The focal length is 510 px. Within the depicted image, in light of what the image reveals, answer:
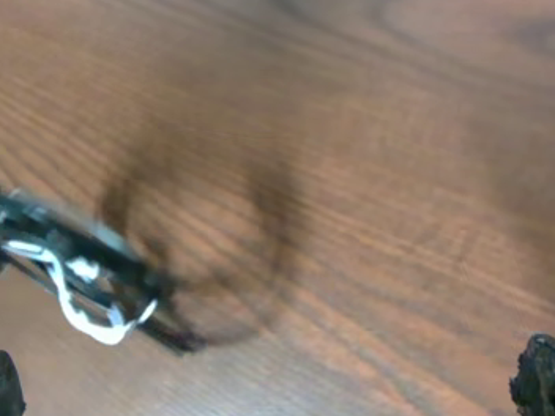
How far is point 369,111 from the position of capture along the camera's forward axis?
352mm

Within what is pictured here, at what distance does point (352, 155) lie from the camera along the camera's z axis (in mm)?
345

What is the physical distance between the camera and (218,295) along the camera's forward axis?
1.109 feet

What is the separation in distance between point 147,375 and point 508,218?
245mm

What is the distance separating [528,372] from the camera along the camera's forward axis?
0.094 m

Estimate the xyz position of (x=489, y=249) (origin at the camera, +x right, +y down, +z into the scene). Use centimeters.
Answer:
(12.0, 2.4, 29.7)

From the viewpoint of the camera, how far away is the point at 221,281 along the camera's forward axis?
0.341 meters

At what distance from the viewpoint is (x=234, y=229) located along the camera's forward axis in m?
0.352

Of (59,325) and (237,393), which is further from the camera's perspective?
(59,325)

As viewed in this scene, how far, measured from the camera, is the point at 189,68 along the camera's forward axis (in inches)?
16.42

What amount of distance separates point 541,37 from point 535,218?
123 millimetres

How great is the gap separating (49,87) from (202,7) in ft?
0.529

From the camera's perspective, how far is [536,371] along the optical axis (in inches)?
3.58

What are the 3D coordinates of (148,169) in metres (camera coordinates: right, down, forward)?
(-0.100, -0.030, 0.394)

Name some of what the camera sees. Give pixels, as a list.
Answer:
- white cable [103, 333]

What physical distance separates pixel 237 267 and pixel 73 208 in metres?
0.155

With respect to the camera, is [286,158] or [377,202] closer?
[377,202]

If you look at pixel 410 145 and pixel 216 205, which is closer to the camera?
pixel 410 145
